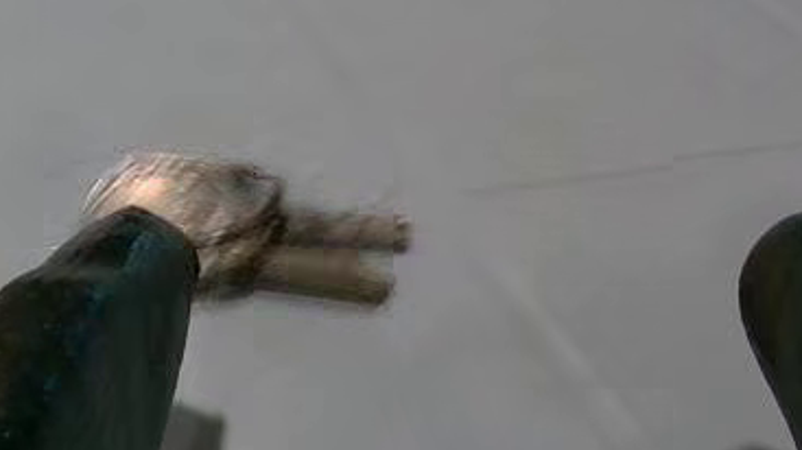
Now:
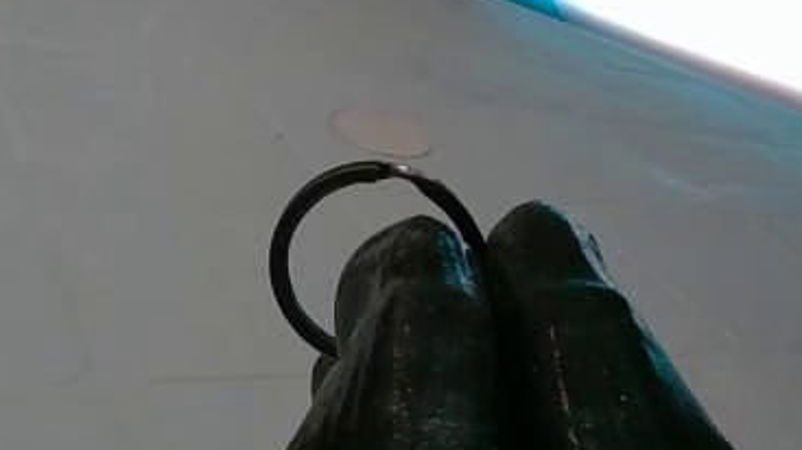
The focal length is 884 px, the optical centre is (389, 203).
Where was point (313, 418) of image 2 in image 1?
on the gripper
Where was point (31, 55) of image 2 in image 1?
out of view
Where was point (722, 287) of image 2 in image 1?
out of view
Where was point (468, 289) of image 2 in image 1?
on the gripper
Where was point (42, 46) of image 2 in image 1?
out of view
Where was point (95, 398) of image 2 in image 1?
out of view
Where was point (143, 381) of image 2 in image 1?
out of view
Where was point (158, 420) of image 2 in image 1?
out of view
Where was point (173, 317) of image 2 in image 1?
out of view
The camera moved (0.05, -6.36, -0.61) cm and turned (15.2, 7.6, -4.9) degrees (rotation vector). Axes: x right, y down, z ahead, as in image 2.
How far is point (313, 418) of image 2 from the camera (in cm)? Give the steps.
Same point in image 1: it moves with the camera, so can't triangulate
Depth ~ 6.8 cm
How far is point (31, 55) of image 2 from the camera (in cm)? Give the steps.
Same point in image 1: out of view, so can't triangulate
Depth ~ 39.5 cm
